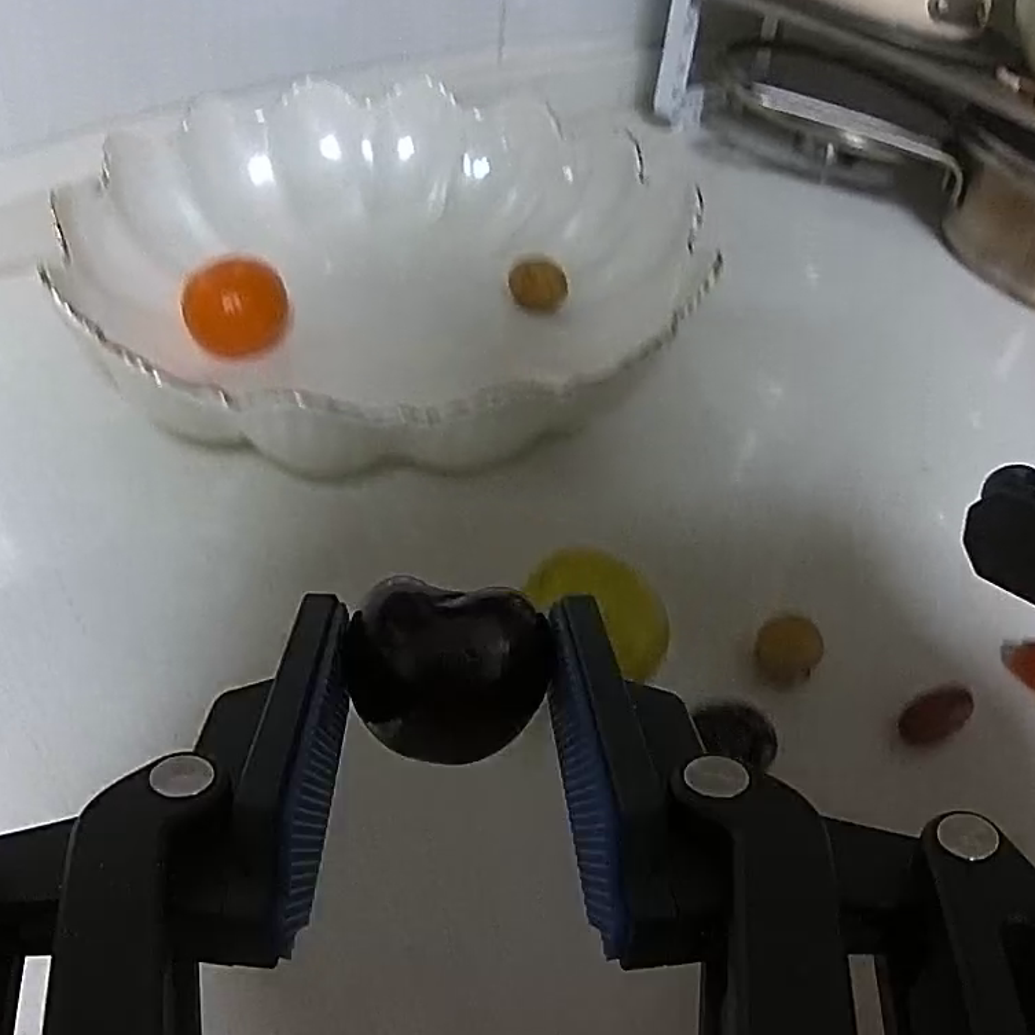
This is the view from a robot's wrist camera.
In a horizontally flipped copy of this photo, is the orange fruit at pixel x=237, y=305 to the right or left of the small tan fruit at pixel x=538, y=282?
right
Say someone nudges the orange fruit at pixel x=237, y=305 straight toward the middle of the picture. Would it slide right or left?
right
